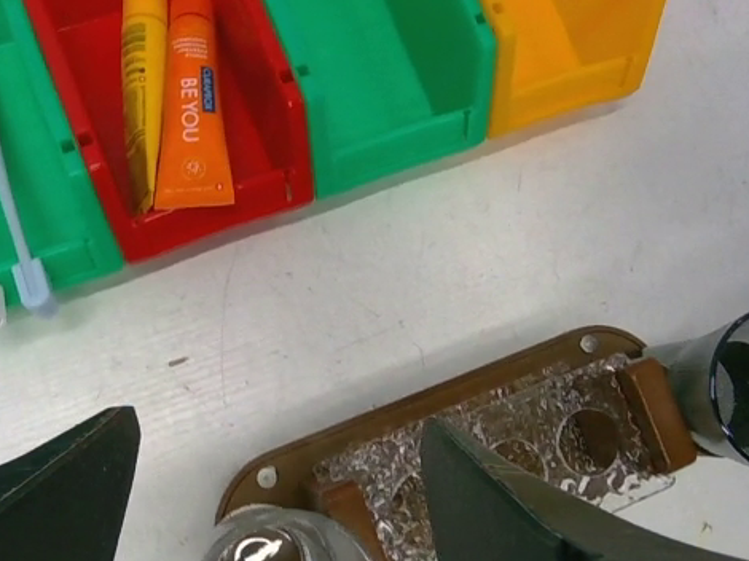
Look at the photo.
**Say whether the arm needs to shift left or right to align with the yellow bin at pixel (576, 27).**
I'd say right.

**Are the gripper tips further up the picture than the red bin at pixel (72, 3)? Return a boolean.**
False.

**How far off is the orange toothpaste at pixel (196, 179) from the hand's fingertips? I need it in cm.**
About 24.4 centimeters from the orange toothpaste at pixel (196, 179).

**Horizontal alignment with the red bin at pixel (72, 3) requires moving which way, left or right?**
Left!

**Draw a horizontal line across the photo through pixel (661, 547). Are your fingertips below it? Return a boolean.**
False.

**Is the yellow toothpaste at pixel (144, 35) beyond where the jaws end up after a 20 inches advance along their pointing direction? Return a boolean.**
false

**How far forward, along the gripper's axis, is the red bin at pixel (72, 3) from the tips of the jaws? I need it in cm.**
Close to 32.6 centimeters.

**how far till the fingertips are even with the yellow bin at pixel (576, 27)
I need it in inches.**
Roughly 15.0 inches ahead of the tips.

